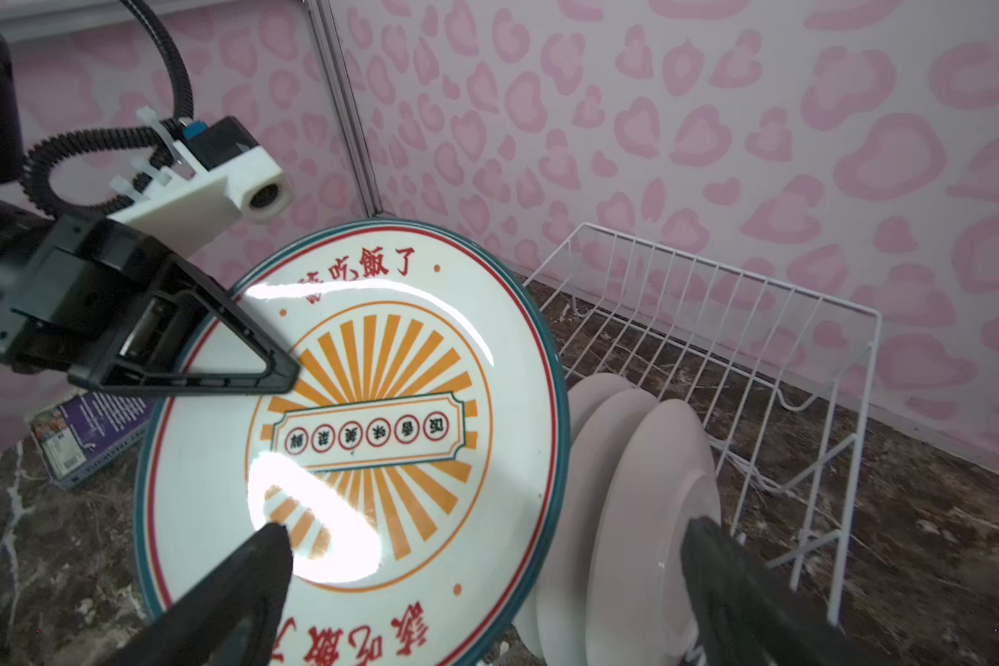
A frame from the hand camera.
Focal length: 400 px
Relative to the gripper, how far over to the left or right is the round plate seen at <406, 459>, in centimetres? Left: 3.4 centimetres.
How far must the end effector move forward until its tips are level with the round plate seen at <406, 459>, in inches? Roughly 3.0 inches.
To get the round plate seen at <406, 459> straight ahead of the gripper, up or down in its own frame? Down.
